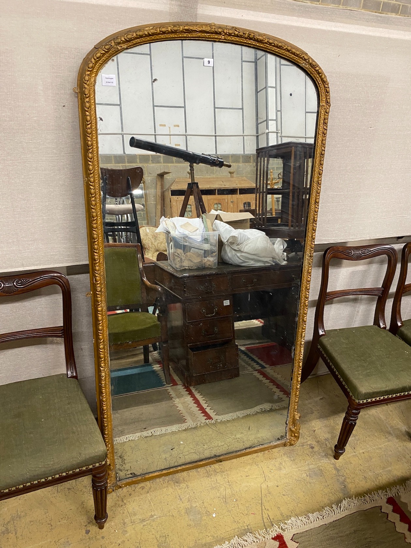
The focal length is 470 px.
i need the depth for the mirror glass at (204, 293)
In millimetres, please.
The mirror glass at (204, 293) lies at roughly 2020 mm from the camera.
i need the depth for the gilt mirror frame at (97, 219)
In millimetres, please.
The gilt mirror frame at (97, 219) lies at roughly 1755 mm from the camera.
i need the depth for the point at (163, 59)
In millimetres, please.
The point at (163, 59) lies at roughly 1725 mm from the camera.
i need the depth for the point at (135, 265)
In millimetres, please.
The point at (135, 265) lies at roughly 1911 mm from the camera.
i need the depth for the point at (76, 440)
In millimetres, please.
The point at (76, 440) lies at roughly 1710 mm from the camera.
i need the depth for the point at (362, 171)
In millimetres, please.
The point at (362, 171) lies at roughly 2281 mm from the camera.
